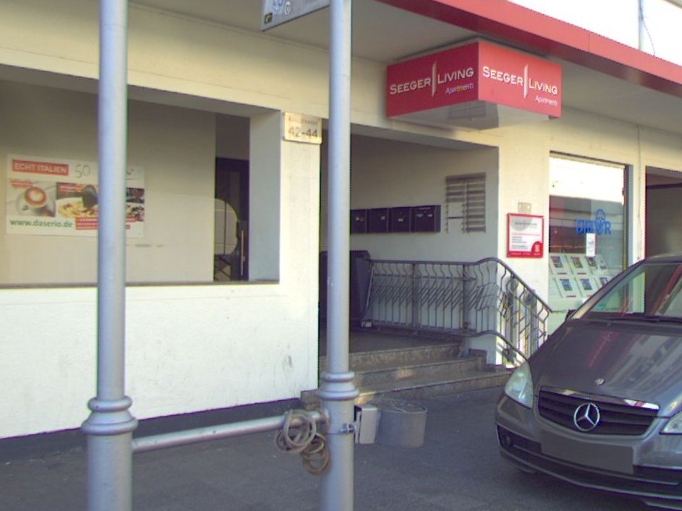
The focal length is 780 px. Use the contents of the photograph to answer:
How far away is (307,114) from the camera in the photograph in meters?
7.12

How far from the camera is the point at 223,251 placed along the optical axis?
9.06 metres

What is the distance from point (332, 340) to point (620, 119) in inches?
199

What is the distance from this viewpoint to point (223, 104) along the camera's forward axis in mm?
6955

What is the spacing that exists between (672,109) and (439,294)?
403cm

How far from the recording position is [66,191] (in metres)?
7.82

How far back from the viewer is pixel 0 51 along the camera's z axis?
553cm

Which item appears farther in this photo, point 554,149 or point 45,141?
point 554,149

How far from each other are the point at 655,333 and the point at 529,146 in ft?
16.0

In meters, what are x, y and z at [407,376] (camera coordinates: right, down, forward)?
(0.71, 1.25, 8.27)

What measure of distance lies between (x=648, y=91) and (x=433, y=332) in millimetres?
3817

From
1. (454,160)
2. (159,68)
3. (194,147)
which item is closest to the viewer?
(159,68)

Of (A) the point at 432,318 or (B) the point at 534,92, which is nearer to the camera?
(B) the point at 534,92

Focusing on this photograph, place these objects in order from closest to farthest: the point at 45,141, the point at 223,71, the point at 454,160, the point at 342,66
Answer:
1. the point at 342,66
2. the point at 223,71
3. the point at 45,141
4. the point at 454,160

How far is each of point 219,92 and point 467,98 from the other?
2126mm

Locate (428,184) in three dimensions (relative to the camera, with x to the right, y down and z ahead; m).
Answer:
(1.13, -0.87, 9.85)

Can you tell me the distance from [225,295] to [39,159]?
249 cm

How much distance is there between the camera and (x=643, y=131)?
10941 millimetres

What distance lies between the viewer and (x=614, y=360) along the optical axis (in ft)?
14.9

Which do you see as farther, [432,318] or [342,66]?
[432,318]

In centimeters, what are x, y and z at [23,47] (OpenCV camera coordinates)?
(-223, -141, 562)

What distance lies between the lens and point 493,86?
22.1 ft

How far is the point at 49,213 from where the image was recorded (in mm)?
7739
